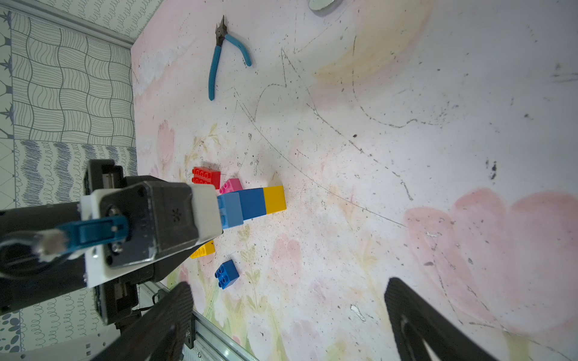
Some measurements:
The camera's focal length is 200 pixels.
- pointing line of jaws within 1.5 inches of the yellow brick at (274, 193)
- No.
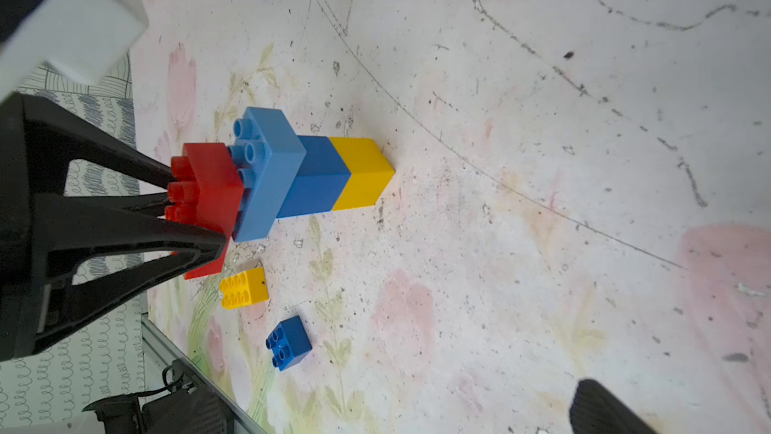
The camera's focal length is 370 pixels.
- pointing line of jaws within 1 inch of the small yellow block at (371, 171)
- Yes.
